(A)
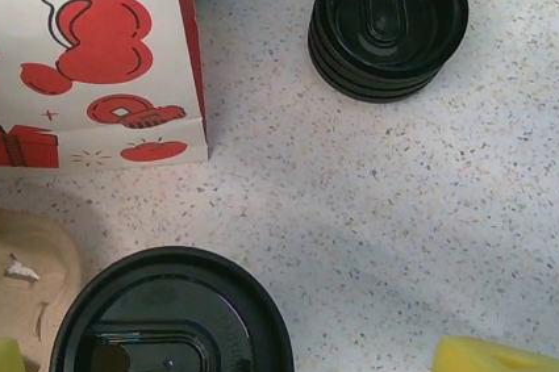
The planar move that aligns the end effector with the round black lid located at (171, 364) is 1.8 cm to the left and 6.7 cm down.
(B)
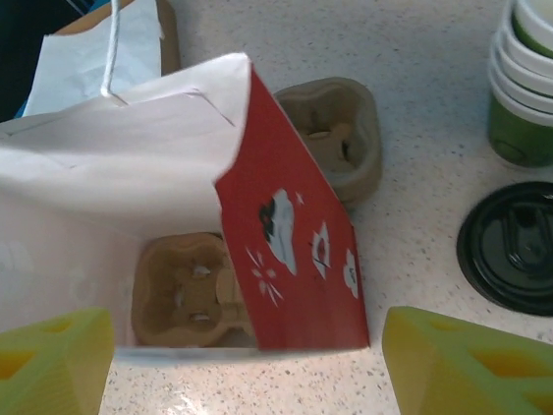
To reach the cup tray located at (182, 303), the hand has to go left.
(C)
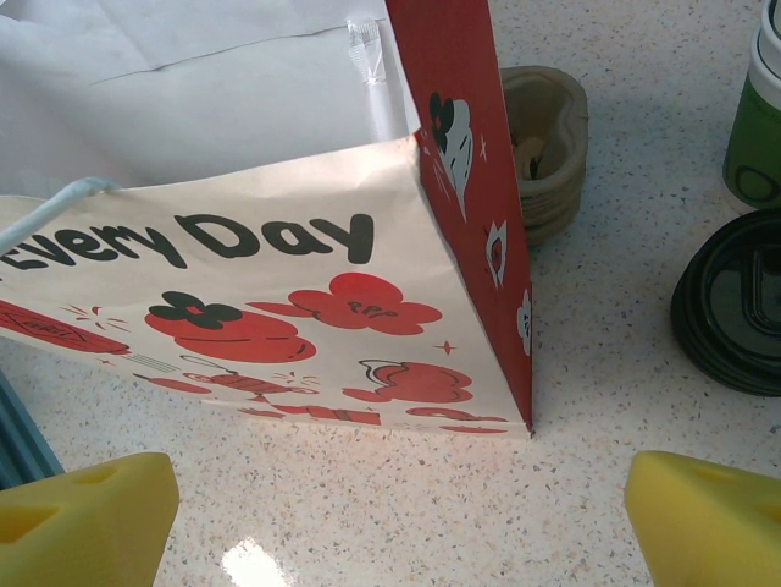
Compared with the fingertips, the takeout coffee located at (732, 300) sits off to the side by 18.0 cm to the right.
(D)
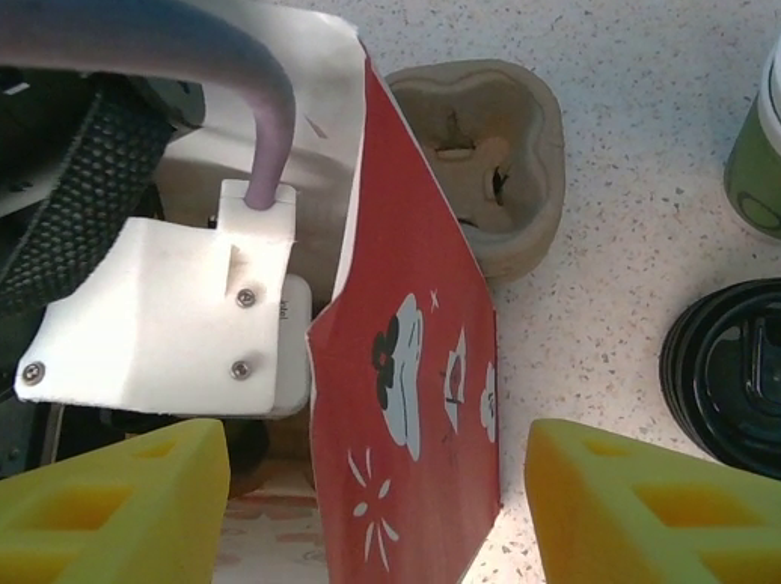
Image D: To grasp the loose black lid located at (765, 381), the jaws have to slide right.
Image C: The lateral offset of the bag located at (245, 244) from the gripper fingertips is 3.3 cm to the left.
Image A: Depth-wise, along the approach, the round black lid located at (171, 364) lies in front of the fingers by 6.3 cm.
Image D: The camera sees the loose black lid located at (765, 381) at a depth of 26.1 cm.
